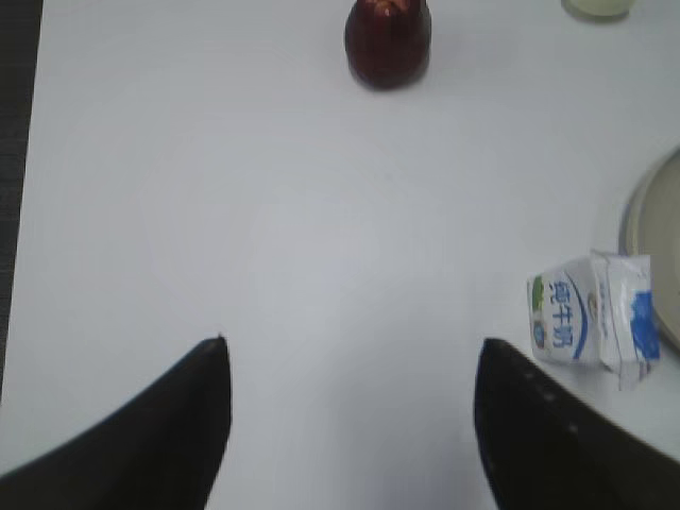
Prompt: Give me the range from the camera to the milk at (592, 320). Roughly is fine.
Response: ~266 mm

Prompt: Quick one: depth of the plate at (645, 207)? Roughly is fine.
Response: ~371 mm

Prompt: Quick one: the spot at pixel (632, 353) or the spot at pixel (346, 176), which is farther out from the camera?
Response: the spot at pixel (346, 176)

Prompt: So how far away from us is the spot at pixel (24, 89) in this picture? Roughly is fine.
Response: ~1233 mm

Prompt: Estimate how far from the lens the spot at pixel (166, 91) is. Roughly is fine.
Response: ~423 mm

Prompt: How far from the camera would you say the spot at pixel (448, 139) is? Roughly is fine.
Response: ~405 mm

Prompt: How far is the milk at (592, 320) located from the plate at (645, 207)? Roughly is fine.
Response: ~150 mm

Prompt: How far from the spot at pixel (166, 91) is the spot at pixel (126, 368)? Roughly is fine.
Response: ~217 mm

